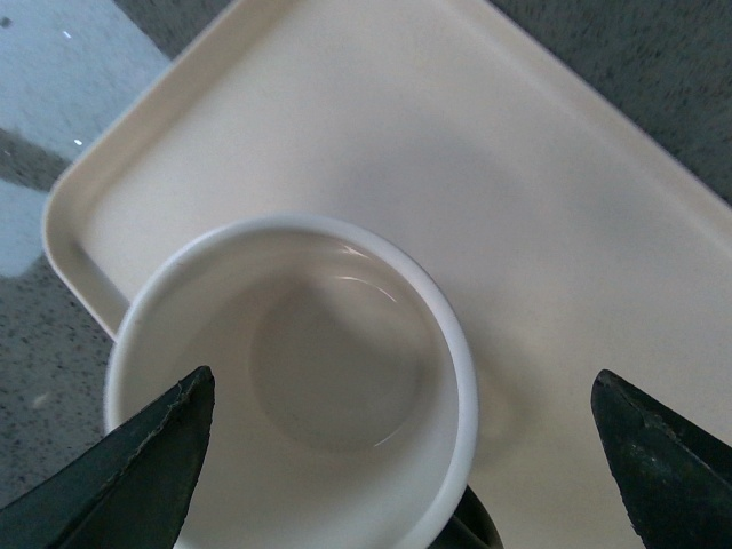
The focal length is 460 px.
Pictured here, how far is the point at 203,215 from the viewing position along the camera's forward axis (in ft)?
0.686

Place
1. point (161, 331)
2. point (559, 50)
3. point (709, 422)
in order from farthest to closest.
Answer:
point (559, 50), point (709, 422), point (161, 331)

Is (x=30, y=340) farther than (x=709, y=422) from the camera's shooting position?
Yes

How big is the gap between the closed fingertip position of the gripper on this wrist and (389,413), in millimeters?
99

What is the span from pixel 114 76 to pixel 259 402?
17.3cm

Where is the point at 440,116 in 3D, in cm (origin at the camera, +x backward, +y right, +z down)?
(-20.7, 3.4, -7.5)

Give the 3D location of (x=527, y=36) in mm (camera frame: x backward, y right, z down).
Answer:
(-197, 71, -107)

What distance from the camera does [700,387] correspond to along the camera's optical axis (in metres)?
0.188

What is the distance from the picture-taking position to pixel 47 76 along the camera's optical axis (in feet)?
0.735

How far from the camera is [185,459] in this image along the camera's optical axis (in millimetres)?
86

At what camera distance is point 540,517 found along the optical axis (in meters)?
0.186

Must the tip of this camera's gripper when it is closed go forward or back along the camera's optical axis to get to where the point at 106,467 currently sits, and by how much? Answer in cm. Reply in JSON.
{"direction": "back", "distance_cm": 3.2}

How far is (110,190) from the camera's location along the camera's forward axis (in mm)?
213

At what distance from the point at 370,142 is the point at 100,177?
127mm

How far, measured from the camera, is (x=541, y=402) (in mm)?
191

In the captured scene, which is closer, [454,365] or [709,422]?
[454,365]

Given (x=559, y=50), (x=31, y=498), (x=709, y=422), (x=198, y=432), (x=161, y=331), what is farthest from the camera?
(x=559, y=50)

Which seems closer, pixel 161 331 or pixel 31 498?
pixel 31 498

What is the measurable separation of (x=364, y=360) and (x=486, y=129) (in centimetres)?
11.7

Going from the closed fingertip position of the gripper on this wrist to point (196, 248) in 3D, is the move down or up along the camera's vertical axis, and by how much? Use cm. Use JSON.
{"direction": "up", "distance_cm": 3.1}

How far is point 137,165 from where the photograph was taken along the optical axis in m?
0.214

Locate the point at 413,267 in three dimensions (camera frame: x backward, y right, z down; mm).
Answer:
(-110, 11, -3)

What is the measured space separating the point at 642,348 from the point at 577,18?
0.496 ft

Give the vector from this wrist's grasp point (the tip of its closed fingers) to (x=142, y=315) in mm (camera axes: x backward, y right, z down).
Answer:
(-18, -66, -13)

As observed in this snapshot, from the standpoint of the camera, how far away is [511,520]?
186 millimetres

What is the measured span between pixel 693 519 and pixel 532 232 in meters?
0.140

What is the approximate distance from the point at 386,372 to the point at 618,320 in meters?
0.101
